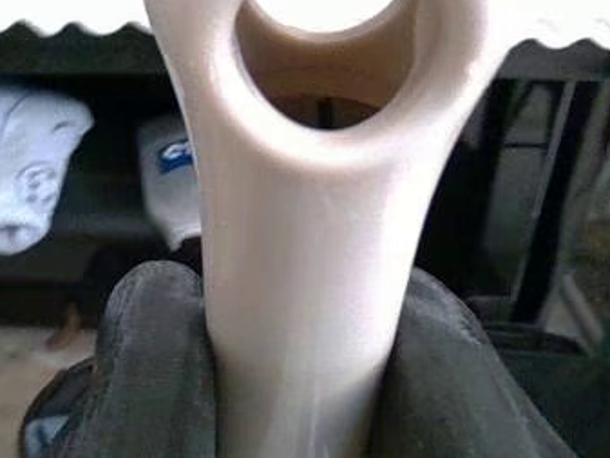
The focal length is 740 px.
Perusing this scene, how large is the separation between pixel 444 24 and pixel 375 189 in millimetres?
14

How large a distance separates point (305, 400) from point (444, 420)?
1.6 cm

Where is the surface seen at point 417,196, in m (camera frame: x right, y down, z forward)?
(0.010, -0.003, 0.065)

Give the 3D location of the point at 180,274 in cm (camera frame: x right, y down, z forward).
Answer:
(-1.6, 0.6, 9.1)

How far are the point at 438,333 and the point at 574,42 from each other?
2.521 feet

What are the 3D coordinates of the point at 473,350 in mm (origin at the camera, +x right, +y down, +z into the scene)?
(18, 13, 78)

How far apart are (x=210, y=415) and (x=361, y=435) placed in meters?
0.025

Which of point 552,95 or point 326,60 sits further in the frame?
point 552,95

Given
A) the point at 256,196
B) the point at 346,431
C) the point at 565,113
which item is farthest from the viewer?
the point at 565,113

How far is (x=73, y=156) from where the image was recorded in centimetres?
87.4

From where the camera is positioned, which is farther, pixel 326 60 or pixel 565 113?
pixel 565 113

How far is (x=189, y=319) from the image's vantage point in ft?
0.267

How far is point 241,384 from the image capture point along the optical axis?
0.079m

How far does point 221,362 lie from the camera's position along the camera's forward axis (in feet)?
0.262

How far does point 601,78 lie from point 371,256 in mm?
808

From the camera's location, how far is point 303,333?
7.2cm

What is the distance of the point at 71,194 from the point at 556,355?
2.102 ft

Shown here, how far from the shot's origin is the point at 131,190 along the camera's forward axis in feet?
2.728

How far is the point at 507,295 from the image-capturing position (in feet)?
3.633

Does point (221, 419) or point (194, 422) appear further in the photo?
point (221, 419)

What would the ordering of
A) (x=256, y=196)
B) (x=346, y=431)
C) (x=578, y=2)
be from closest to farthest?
(x=256, y=196) < (x=346, y=431) < (x=578, y=2)

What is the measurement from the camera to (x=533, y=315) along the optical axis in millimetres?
1093

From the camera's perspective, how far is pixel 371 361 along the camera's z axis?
0.078 m
